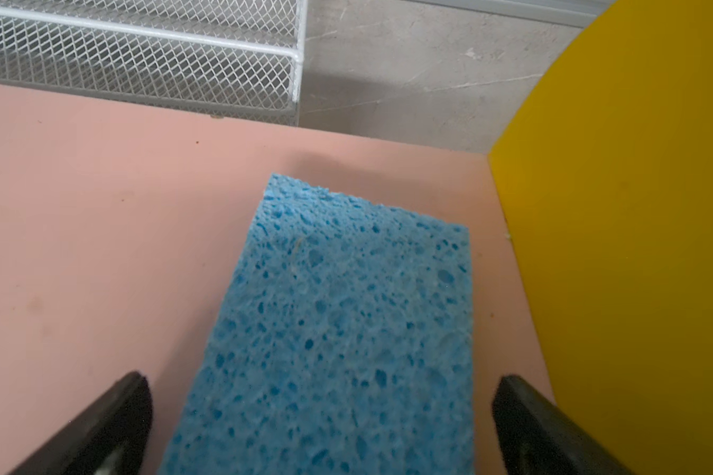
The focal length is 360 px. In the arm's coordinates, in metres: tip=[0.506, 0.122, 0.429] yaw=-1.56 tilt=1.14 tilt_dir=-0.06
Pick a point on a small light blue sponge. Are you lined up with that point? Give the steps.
Small light blue sponge: at (327, 412)
Spot straight below the gripper: (320, 389)
Gap right in the image ≈ 0.002 m
Gap up in the image ≈ -0.005 m
Image right, in the arm's axes = (cos(yaw), sin(yaw)) = (cos(-1.56), sin(-1.56)) = (0.011, -1.000)
Image up, in the arm's axes = (-sin(yaw), cos(yaw)) = (1.000, 0.011)
Move = gap right × image right + gap up × image up = 0.002 × (0.011, -1.000) + (-0.005) × (1.000, 0.011) = (-0.005, -0.002) m
New position = tip + move = (0.506, 0.122) + (-0.005, -0.002) = (0.501, 0.120) m
Length of the move = √((-0.005)² + (-0.002)²) = 0.005 m
Lined up (within 0.02 m)? 0.005 < 0.02, so yes
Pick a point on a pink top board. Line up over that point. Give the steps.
Pink top board: at (46, 218)
Spot straight below the gripper: (320, 389)
Gap right in the image ≈ -0.094 m
Gap up in the image ≈ 0.051 m
Image right, in the arm's axes = (cos(yaw), sin(yaw)) = (cos(-1.56), sin(-1.56)) = (0.011, -1.000)
Image up, in the arm's axes = (-sin(yaw), cos(yaw)) = (1.000, 0.011)
Move = gap right × image right + gap up × image up = -0.094 × (0.011, -1.000) + 0.051 × (1.000, 0.011) = (0.050, 0.095) m
New position = tip + move = (0.506, 0.122) + (0.050, 0.095) = (0.556, 0.217) m
Length of the move = √(0.050² + 0.095²) = 0.107 m
Lined up before the move (within 0.02 m)? 0.107 ≥ 0.02, so no
